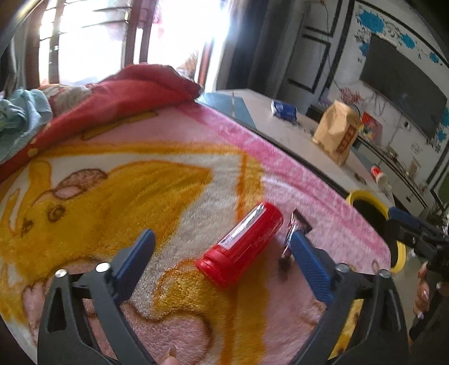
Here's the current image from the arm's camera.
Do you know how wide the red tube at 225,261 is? 31mm
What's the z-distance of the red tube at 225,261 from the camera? 118mm
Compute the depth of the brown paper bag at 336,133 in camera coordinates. 611mm
